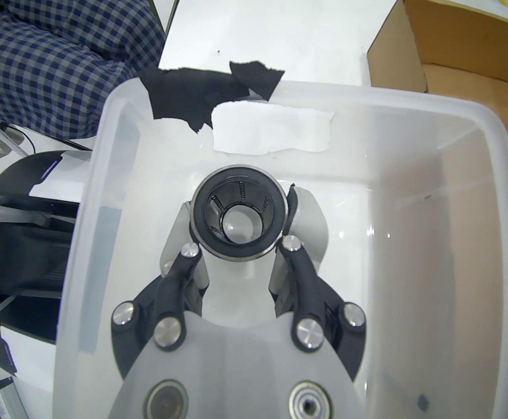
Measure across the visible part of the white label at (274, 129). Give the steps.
Actual span ≈ 7.1 cm
Edges: (213, 126), (330, 133)
Span in pixels = sqrt((330 - 213)^2 + (133 - 126)^2) = 117 px
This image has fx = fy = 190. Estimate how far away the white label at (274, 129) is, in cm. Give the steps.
Distance = focal length * actual span / span in pixels = 190 * 7.1 / 117 = 11.5 cm
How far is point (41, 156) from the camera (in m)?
0.461
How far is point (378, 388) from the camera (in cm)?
13.5
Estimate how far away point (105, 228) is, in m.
0.088
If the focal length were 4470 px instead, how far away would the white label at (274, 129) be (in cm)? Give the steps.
Distance = focal length * actual span / span in pixels = 4470 * 7.1 / 117 = 271.3 cm
